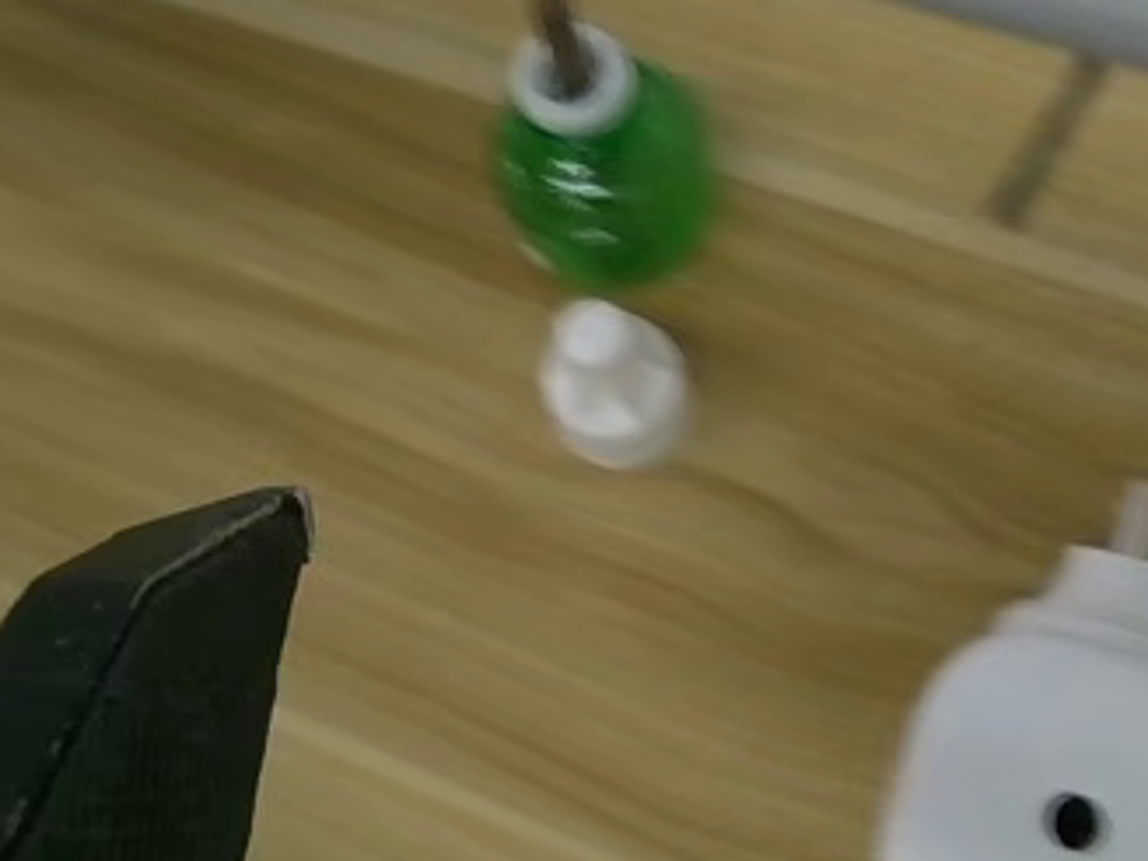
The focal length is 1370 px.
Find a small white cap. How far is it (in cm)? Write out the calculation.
Pixel: (614, 376)
Edge pixels: (544, 385), (684, 385)
Size in pixels = 684 - 544 = 140 px
Real size ≈ 2.7 cm
Distance = focal length * real size / size in pixels = 1370 * 2.7 / 140 = 26.4 cm
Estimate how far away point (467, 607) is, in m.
0.267
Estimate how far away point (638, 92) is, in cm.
25.5
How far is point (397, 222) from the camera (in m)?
0.301
